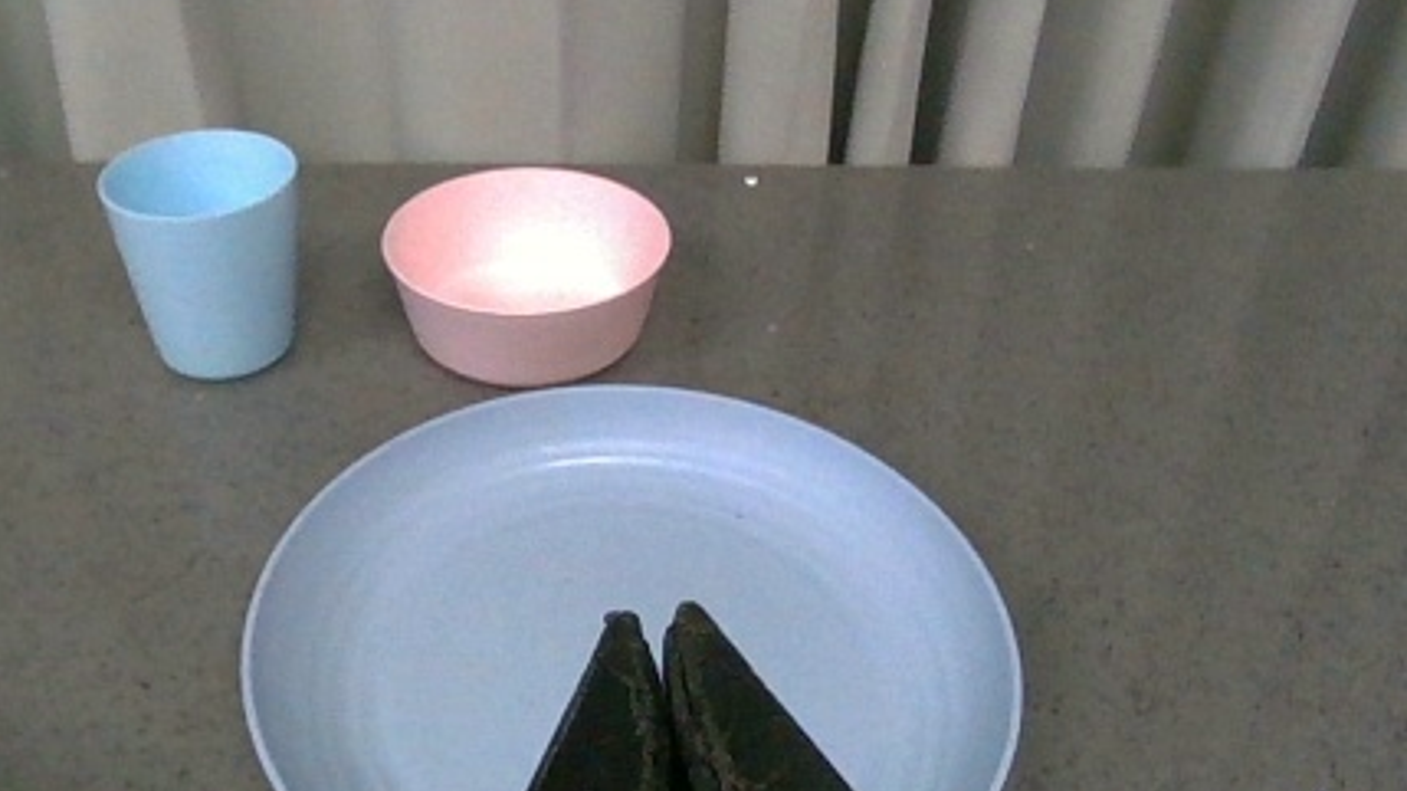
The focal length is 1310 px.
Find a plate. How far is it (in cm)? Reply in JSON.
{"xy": [434, 595], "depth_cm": 42.5}
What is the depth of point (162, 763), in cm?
37.9
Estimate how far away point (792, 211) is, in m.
0.677
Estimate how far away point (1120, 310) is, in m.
0.594
